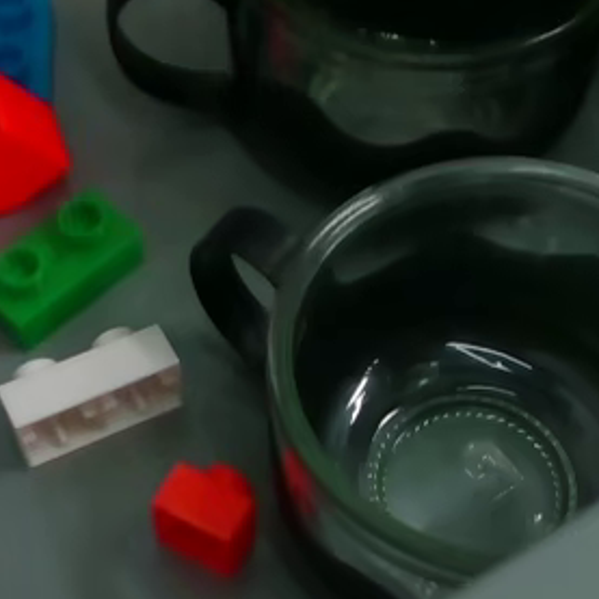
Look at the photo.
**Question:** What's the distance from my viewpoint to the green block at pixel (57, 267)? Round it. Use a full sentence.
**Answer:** The green block at pixel (57, 267) sits 0.25 metres from the camera.

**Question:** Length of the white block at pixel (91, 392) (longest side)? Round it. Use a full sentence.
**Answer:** Tip to tip, the white block at pixel (91, 392) measures about 0.03 metres.

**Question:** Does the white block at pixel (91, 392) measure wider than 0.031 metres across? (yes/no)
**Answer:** No.

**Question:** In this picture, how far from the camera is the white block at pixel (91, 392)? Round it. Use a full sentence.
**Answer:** The image puts the white block at pixel (91, 392) at a depth of 0.24 metres.

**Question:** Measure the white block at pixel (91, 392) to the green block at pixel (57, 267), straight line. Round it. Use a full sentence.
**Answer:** The distance from the white block at pixel (91, 392) to the green block at pixel (57, 267) is 0.03 metres.

